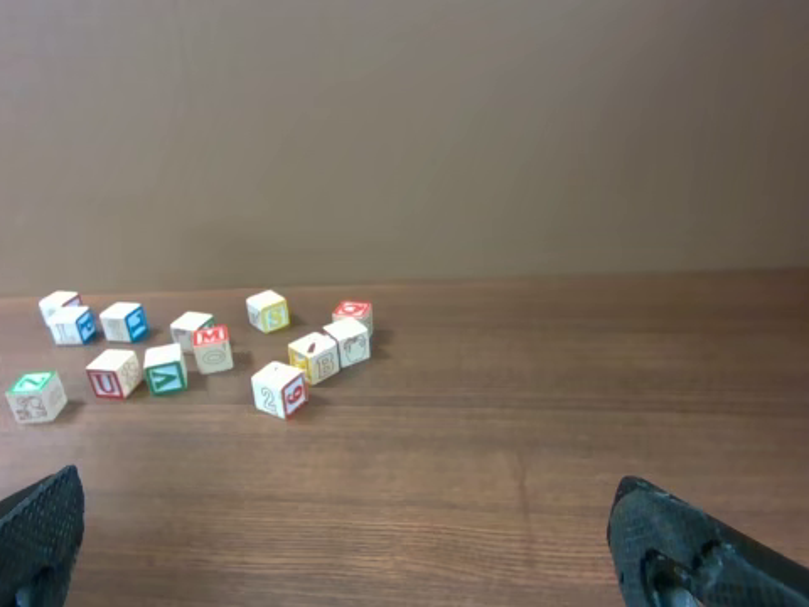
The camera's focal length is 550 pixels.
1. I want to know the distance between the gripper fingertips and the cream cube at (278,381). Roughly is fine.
0.33 m
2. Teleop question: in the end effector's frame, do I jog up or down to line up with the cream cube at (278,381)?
down
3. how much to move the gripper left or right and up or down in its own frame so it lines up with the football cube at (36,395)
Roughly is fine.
0.25 m left; 0.18 m down
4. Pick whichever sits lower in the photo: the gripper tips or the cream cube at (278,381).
the gripper tips
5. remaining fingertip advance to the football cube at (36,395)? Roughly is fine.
0.29 m
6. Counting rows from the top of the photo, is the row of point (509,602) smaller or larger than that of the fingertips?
larger
